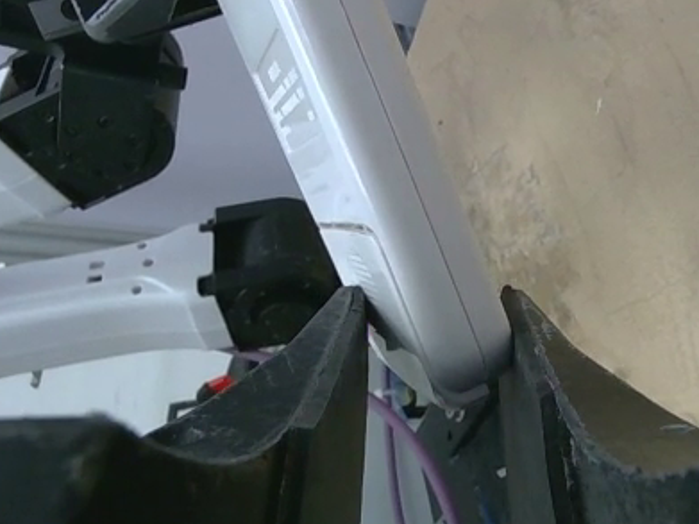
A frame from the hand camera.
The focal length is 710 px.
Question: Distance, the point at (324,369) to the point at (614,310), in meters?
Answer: Looks like 0.238 meters.

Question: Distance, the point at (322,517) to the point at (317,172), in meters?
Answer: Looks like 0.070 meters.

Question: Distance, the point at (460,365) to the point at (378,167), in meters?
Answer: Looks like 0.035 meters.

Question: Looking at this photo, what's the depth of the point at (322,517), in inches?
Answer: 3.1 inches or so.

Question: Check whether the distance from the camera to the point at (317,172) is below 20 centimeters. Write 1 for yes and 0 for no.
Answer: 1

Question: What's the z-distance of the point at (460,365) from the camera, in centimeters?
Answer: It's roughly 11.6 centimeters from the lens.

